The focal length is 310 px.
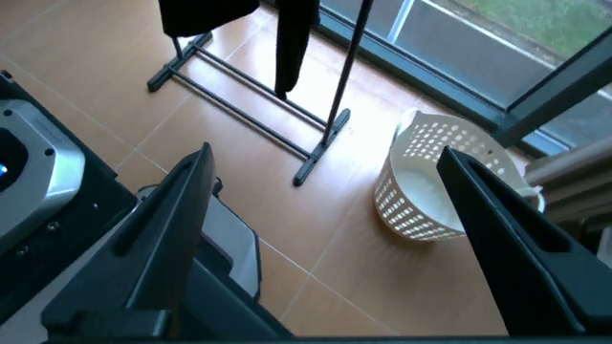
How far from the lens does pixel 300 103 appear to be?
127.2 cm

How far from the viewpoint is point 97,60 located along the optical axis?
1.254 metres

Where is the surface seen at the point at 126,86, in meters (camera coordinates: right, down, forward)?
(-0.711, -0.345, 1.227)

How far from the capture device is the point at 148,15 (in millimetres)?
1358

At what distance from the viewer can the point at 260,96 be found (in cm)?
127.2

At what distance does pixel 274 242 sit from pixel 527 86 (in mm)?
1186

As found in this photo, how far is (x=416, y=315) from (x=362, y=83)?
92.6 centimetres

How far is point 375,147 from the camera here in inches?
48.61

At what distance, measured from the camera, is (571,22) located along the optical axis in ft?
3.398

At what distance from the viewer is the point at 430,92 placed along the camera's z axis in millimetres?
1355

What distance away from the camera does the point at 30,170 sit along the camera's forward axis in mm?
248

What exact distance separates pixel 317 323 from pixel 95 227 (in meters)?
0.899

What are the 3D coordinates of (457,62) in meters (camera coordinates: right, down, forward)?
(0.671, -0.483, 1.346)

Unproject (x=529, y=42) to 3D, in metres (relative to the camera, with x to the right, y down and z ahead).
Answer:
(0.842, -0.488, 1.145)

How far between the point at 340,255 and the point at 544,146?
931 millimetres

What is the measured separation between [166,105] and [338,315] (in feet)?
3.301

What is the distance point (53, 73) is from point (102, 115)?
0.291m

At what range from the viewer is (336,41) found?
1406 millimetres
